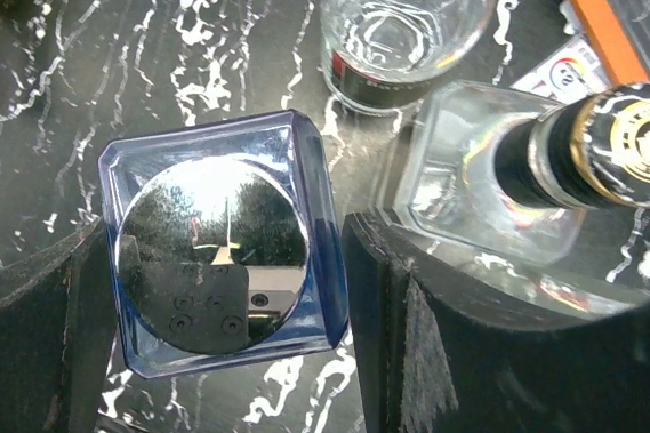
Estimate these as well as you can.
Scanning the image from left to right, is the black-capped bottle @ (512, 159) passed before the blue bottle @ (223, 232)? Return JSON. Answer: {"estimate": "no"}
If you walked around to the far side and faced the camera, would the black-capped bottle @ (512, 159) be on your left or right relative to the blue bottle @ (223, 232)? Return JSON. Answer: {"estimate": "left"}
